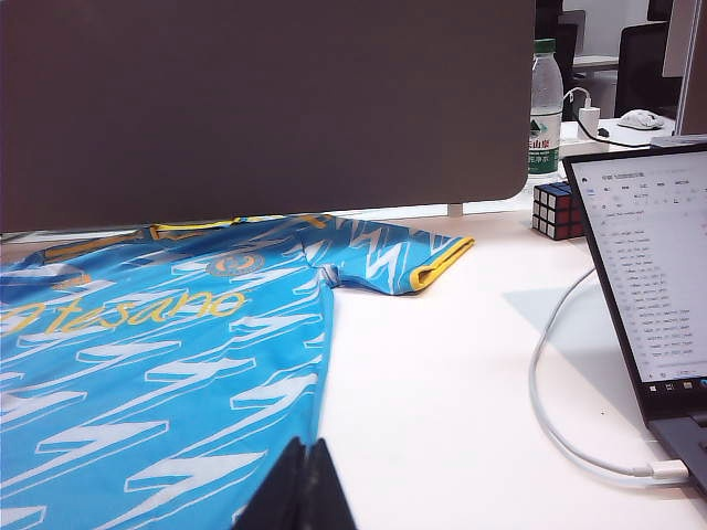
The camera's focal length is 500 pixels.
The distance separating the open laptop seen at (652, 277) from the fingertips is 14 inches.
The approach-axis offset between the TCP and the jersey seen at (145, 366) is 11 inches.
For alignment with the jersey seen at (145, 366), the direction of travel is left.
